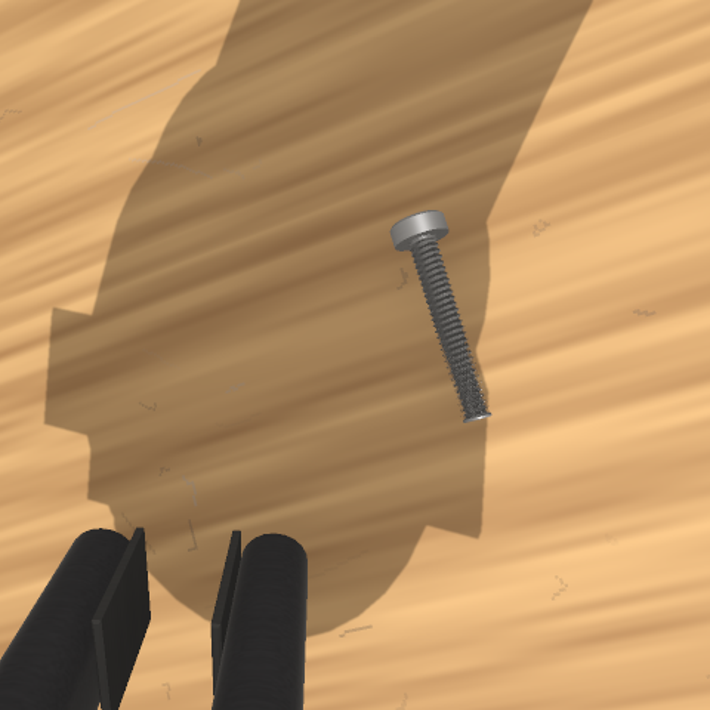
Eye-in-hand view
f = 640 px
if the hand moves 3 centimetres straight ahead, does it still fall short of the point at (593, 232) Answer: No
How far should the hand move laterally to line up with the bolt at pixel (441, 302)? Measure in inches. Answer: Something like 2.0 inches right.
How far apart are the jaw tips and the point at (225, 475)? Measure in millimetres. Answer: roughly 23 millimetres
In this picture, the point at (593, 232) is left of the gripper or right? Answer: Easy: right.
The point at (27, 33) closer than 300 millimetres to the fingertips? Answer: Yes
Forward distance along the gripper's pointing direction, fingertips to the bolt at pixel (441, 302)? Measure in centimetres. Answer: Still 1.3 centimetres.
